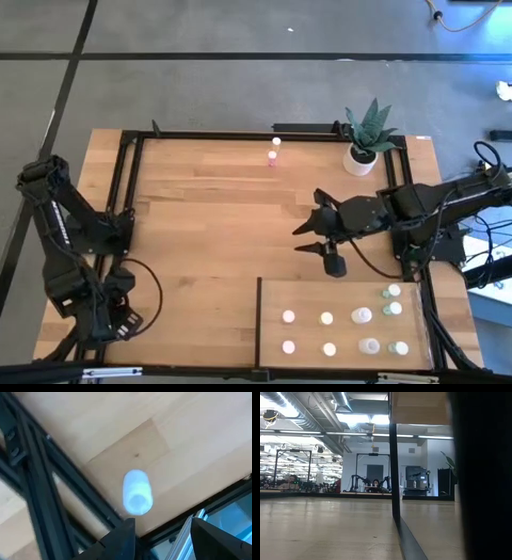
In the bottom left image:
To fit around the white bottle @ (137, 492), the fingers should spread 0.03 metres.
